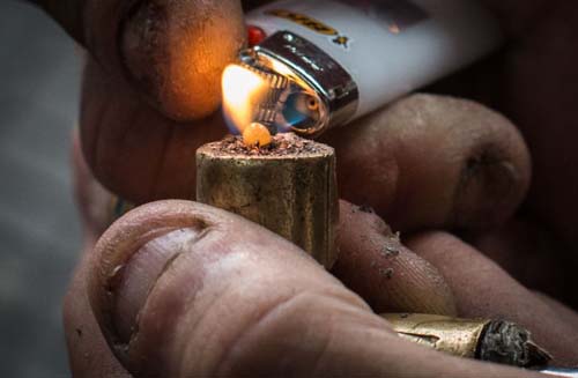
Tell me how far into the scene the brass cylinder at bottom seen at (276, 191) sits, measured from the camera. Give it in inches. Approximately 7.1in
